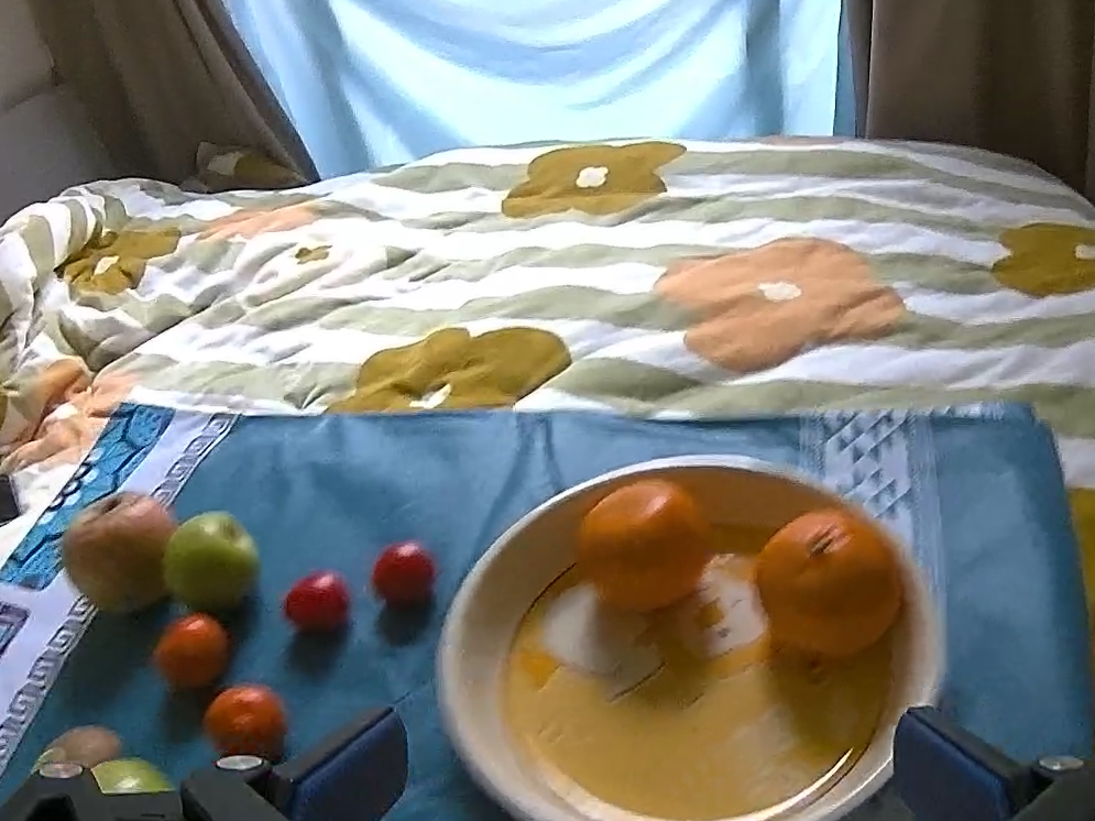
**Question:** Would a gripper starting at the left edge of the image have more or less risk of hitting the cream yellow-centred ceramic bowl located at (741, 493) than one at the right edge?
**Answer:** less

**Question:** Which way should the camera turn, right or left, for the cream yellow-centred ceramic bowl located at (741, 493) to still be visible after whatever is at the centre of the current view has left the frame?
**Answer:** right

